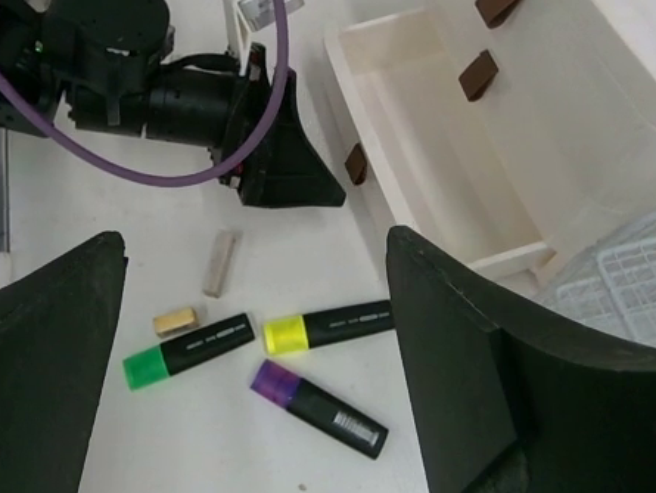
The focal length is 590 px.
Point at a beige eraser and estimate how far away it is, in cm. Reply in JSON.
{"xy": [179, 321], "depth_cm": 46.1}
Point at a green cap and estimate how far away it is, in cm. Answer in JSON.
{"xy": [143, 368], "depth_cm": 45.0}
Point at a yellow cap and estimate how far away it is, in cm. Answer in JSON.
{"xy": [283, 332], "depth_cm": 45.5}
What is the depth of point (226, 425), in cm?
43.8
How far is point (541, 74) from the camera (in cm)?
34.6
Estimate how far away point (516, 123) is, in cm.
39.1
